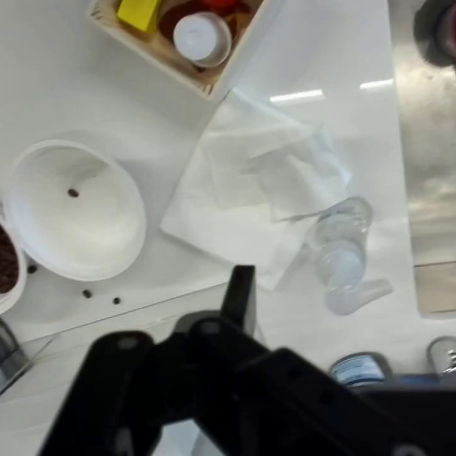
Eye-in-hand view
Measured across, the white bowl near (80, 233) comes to 141 millimeters.
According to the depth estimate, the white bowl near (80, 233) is 547 millimeters from the camera.
